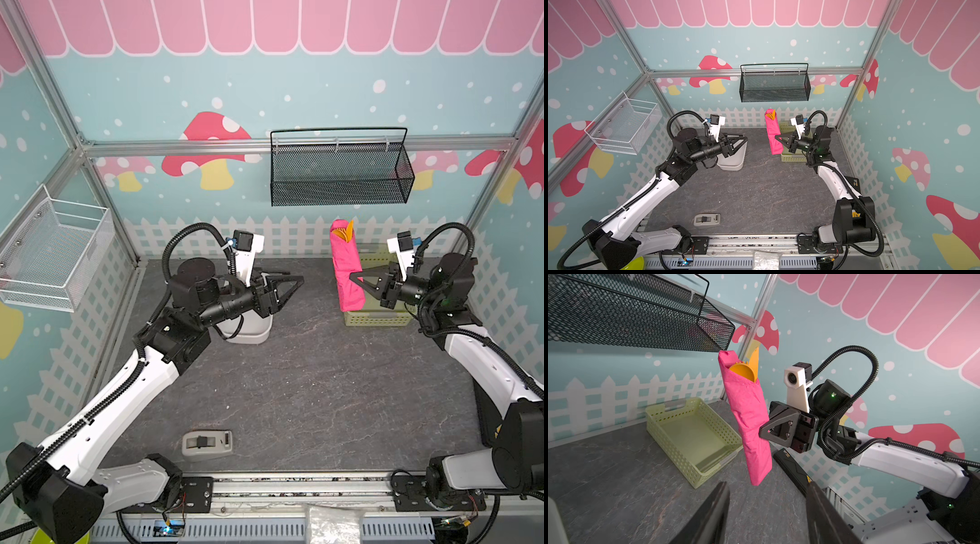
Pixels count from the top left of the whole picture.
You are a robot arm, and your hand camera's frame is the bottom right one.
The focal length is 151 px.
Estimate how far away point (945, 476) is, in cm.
27.7
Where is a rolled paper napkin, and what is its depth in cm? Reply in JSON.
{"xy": [746, 404], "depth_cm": 21.0}
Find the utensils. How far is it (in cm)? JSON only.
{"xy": [746, 373], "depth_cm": 20.5}
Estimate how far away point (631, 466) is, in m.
0.419
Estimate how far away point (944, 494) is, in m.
0.282
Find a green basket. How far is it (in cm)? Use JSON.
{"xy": [674, 424], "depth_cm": 59.0}
